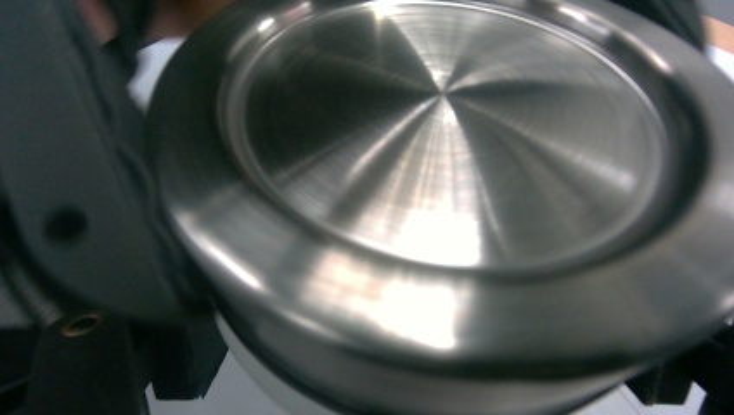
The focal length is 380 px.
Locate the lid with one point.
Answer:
(450, 173)

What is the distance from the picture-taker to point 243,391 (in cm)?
16.8

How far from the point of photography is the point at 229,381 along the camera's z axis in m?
0.171
